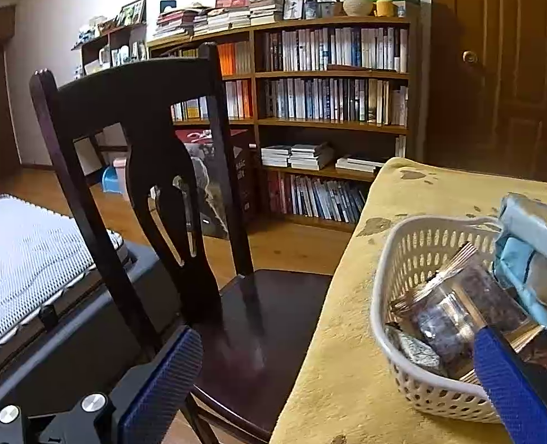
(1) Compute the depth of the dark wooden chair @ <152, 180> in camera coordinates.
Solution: Around 0.60 metres
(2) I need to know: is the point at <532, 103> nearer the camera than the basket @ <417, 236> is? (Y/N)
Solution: N
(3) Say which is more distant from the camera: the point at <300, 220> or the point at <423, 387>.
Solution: The point at <300, 220>
